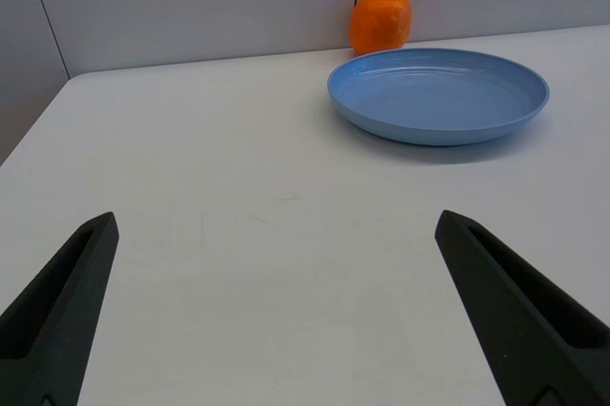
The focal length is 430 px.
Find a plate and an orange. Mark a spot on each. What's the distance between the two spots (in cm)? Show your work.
Plate: at (439, 93), depth ≈ 44.0 cm
Orange: at (380, 24), depth ≈ 49.8 cm
Difference in the image plane ≈ 11.1 cm
Depth difference = 49.8 - 44.0 = 5.8 cm
Straight-line distance = √(difference in the image plane² + depth difference²) = √(11.1² + 5.8²) = 12.5 cm
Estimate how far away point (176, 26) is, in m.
0.561
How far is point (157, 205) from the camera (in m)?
0.342
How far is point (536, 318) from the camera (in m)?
0.080
